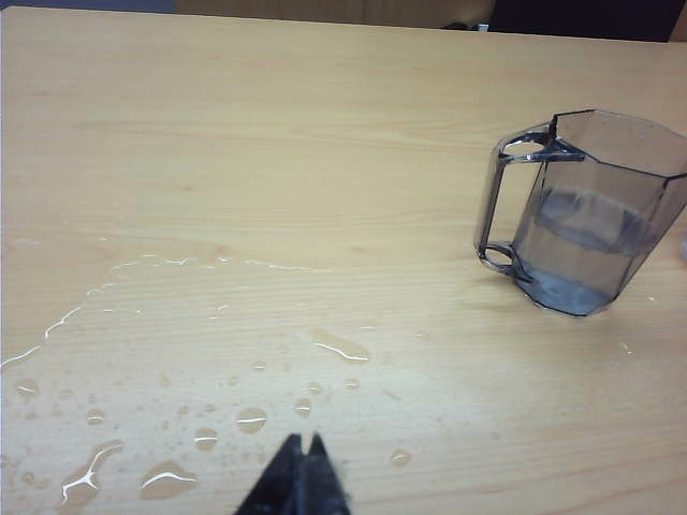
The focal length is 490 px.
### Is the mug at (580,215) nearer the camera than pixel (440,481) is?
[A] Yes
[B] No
[B]

